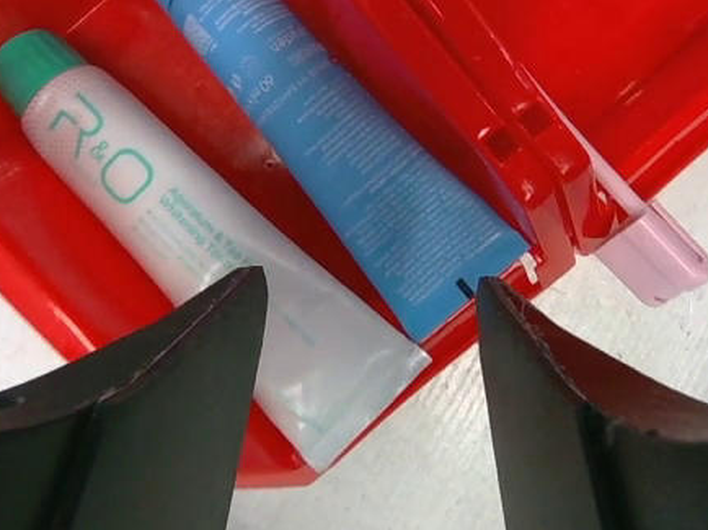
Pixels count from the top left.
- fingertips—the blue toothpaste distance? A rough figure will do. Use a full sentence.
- Right now, the blue toothpaste is 5 centimetres from the gripper tips.
